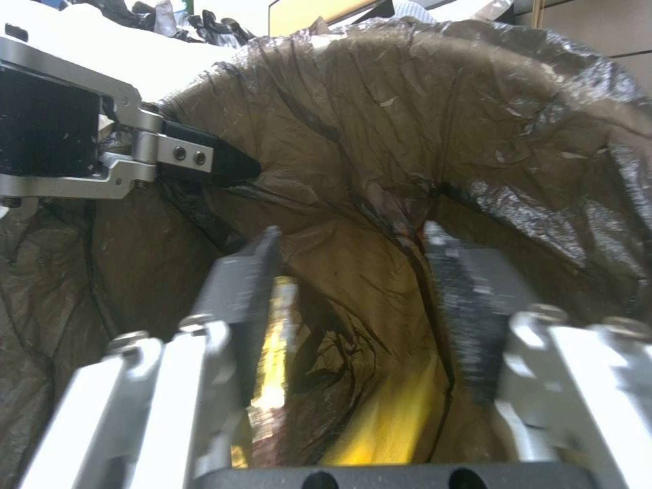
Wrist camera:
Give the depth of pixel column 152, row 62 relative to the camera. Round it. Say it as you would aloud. Twenty-one inches.
